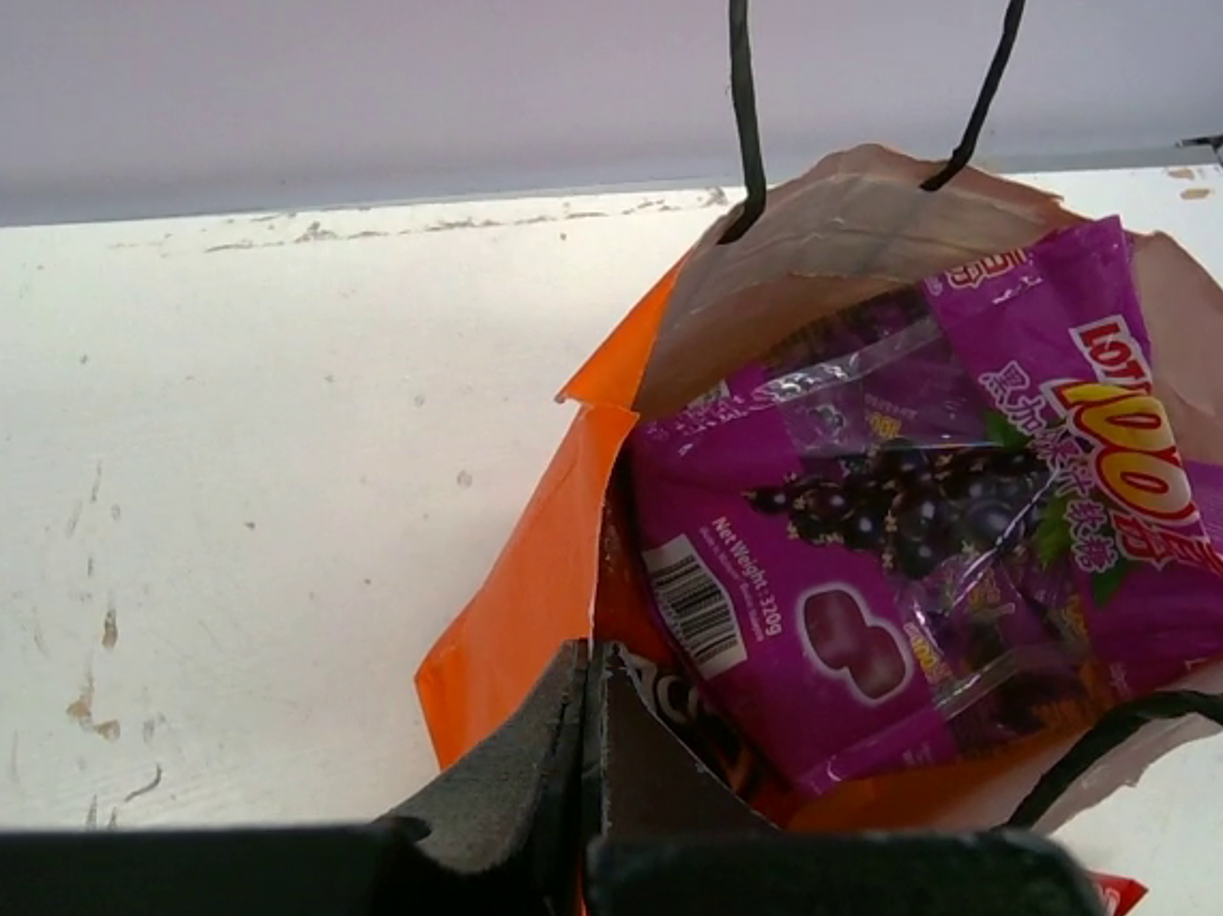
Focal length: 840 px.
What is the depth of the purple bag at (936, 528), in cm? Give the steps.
Physical size ≈ 13.0 cm
Opposite edges: (680, 651), (1166, 419)
Size in the image = √((1166 - 680)² + (651 - 419)²) = 539 px
Depth = focal length · physical size / size in the image = 840 · 13.0 / 539 = 20.3 cm
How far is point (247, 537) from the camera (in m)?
0.37
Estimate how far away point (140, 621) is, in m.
0.35
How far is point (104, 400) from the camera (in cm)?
37.4
